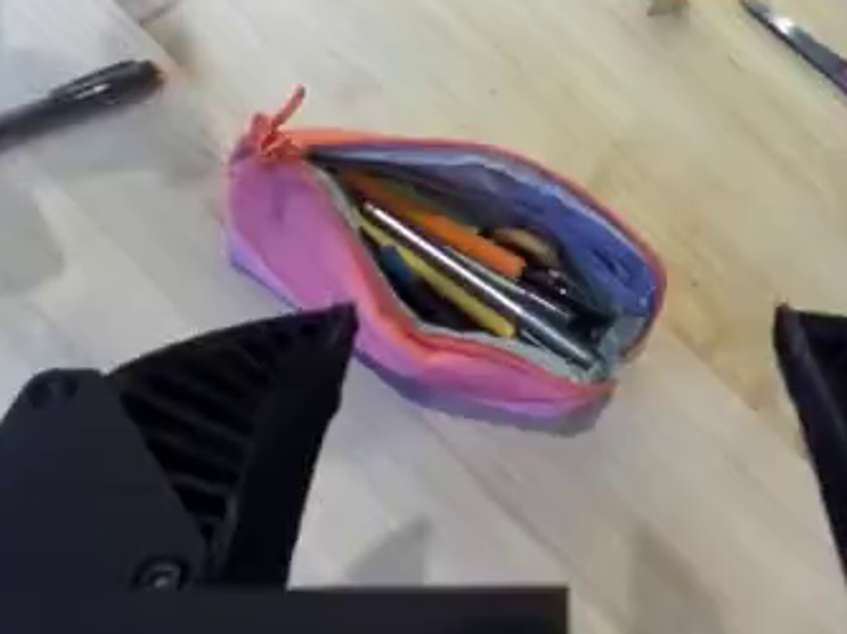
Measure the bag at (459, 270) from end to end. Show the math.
Physical size ≈ 21.2 cm
Endpoints: (244, 138), (620, 369)
Apparent size = √((620 - 244)² + (369 - 138)²) = 441 px
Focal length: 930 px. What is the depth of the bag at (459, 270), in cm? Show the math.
Depth = focal length · physical size / apparent size = 930 · 21.2 / 441 = 44.7 cm
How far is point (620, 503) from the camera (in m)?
0.48
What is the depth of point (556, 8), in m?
0.59
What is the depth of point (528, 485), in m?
0.48
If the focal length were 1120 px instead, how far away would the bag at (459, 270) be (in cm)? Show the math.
Depth = focal length · physical size / apparent size = 1120 · 21.2 / 441 = 53.8 cm
